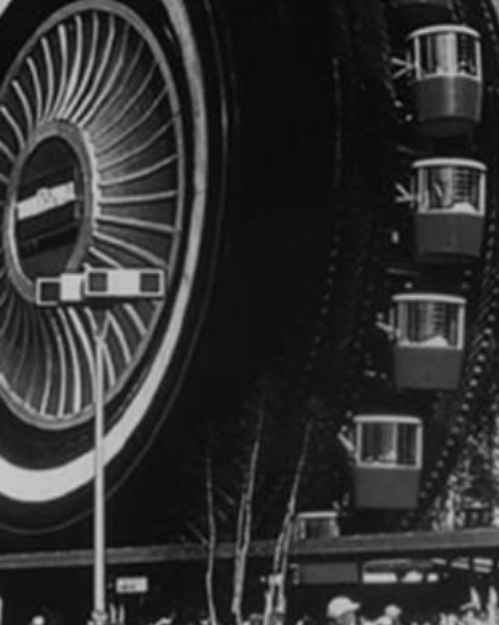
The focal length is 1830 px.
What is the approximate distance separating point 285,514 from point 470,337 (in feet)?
21.8

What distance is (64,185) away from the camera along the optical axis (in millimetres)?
50879

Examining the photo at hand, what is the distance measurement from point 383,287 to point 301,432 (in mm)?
4075

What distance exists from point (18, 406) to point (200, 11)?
45.5 feet

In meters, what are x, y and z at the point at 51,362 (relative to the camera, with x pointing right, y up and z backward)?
(-5.58, -1.39, -51.57)

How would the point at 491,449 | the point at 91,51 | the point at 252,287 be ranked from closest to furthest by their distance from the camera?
the point at 252,287, the point at 91,51, the point at 491,449

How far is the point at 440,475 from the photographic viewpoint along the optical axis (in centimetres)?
4557

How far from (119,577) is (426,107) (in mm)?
13612

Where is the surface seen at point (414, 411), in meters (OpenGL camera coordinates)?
(4.01, -2.41, -44.66)

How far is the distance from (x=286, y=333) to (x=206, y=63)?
22.3ft

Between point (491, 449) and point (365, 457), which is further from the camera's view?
point (491, 449)

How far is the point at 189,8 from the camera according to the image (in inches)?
1727

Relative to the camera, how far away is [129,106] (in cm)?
4886

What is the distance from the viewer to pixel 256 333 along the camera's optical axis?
4142 centimetres

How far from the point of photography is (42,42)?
175 ft

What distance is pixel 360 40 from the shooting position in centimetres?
4199

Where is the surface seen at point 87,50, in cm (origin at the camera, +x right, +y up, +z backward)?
(-456, 738, -5126)

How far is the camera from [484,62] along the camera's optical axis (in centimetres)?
4635

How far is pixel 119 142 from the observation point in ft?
160

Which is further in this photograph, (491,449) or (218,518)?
(491,449)

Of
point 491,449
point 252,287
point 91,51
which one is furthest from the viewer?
point 491,449

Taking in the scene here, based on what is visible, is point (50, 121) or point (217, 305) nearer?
point (217, 305)

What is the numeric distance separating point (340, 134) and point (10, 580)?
723 inches
